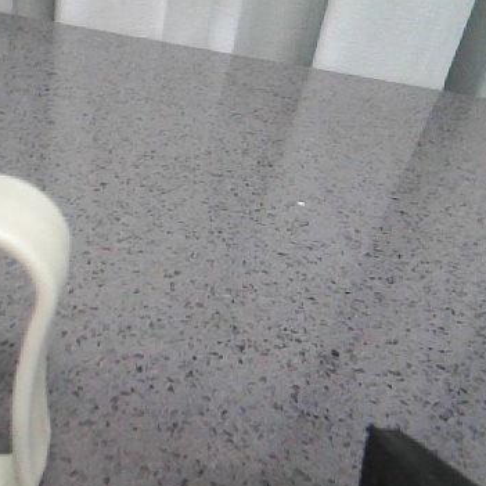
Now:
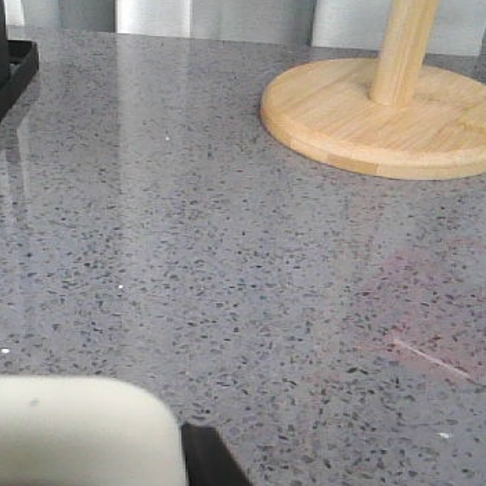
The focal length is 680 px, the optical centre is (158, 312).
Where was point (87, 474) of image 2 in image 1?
moved
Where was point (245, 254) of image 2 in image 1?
out of view
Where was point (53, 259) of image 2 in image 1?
out of view
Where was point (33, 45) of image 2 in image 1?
out of view
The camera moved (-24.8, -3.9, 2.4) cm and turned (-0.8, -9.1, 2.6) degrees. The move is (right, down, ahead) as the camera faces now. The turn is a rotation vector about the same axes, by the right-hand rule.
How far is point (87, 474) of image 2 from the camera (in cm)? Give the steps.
Match in image 1: it moved, so can't triangulate
Depth by eye: about 8.0 cm
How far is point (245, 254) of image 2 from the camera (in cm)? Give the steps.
Match in image 1: out of view, so can't triangulate
Depth by eye: about 26.7 cm
